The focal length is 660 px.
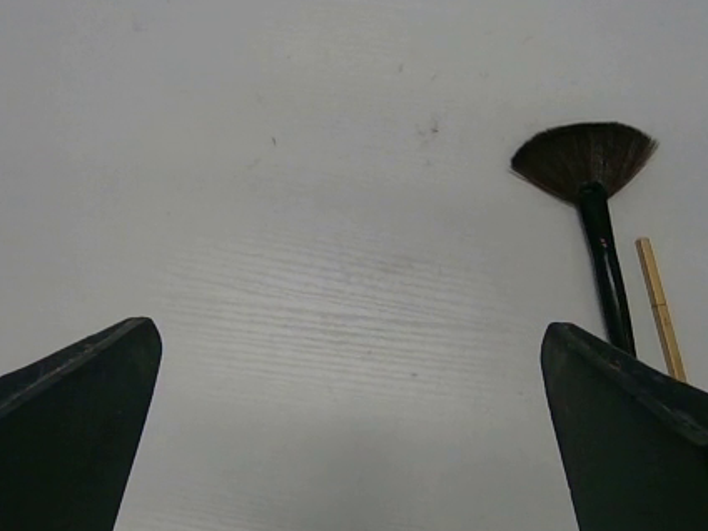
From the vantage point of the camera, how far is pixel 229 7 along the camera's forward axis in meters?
0.398

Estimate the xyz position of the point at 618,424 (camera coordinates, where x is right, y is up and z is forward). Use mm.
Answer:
(42, -26, 103)

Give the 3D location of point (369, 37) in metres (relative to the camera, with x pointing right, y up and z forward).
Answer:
(0.010, 0.139, 0.396)

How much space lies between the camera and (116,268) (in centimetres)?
36.7

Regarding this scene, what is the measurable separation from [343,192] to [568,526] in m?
0.220

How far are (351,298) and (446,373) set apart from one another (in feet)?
0.219

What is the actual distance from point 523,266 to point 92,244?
9.59 inches

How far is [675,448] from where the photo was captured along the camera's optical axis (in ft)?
0.272

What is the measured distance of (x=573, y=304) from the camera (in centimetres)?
36.7

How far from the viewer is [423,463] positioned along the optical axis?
1.148 ft

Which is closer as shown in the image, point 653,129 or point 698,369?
point 698,369

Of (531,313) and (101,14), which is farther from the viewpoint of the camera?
(101,14)

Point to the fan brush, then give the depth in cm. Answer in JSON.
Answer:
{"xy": [590, 206], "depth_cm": 36.8}

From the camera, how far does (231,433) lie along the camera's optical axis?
13.83 inches

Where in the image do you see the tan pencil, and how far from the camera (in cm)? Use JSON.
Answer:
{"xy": [660, 308], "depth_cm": 36.5}

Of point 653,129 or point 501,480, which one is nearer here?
point 501,480

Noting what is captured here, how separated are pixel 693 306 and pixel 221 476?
28.0 cm

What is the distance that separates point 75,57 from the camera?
390mm

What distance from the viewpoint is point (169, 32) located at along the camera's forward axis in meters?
0.394
